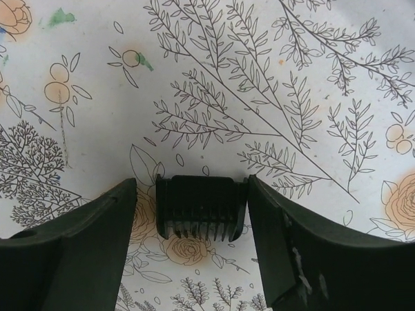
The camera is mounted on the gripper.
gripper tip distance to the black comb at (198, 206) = 1.3 centimetres
